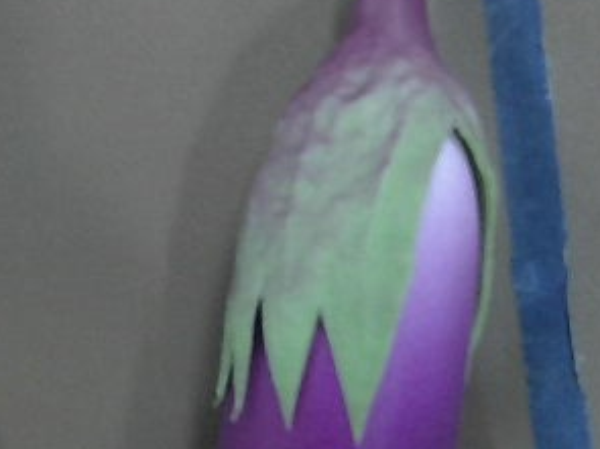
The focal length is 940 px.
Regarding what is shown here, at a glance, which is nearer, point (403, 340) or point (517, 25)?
point (403, 340)

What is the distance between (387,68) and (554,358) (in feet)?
0.21

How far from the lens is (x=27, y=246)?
16.9 centimetres

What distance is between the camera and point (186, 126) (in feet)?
0.55

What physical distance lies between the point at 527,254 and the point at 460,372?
39mm

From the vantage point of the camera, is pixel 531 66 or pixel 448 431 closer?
pixel 448 431

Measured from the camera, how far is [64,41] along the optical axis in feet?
0.54

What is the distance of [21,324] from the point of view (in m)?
0.17

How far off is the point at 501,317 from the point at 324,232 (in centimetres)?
5.1

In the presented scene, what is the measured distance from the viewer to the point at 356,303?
13.2 centimetres

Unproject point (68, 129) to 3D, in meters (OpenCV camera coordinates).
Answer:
(-0.042, -0.017, 0.167)

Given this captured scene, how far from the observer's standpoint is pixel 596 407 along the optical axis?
6.78 inches

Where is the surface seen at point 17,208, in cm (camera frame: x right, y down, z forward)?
(-5.1, -0.3, 16.8)

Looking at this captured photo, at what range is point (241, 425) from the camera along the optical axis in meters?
0.14

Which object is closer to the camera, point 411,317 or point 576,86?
point 411,317

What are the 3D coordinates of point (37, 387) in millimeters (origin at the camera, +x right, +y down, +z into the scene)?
(-47, 29, 171)

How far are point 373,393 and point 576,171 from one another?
0.203 ft

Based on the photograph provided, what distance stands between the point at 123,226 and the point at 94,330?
19 mm

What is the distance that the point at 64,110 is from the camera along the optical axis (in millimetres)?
166

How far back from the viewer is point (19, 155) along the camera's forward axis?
6.58 inches

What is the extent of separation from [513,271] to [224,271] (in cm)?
5.1
